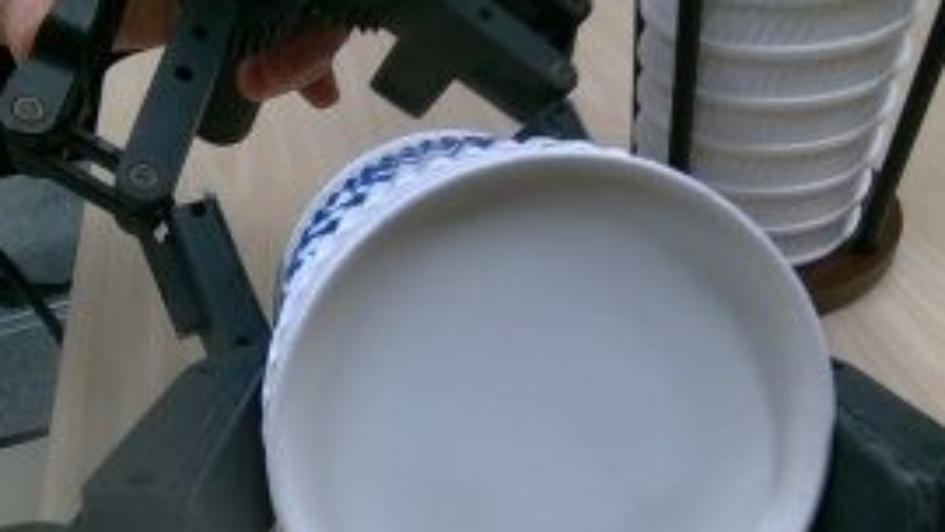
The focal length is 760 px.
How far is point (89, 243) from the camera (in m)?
0.34
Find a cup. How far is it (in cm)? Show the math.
Position in the image: (547, 428)
Edges: (263, 400), (829, 444)
Size in the image = √((829 − 263)² + (444 − 400)²) = 568 px
True size ≈ 5.7 cm
Distance from the camera = focal length × true size / size in the image = 760 × 5.7 / 568 = 7.6 cm
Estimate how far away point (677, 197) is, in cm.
7.1
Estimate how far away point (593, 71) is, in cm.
38.8
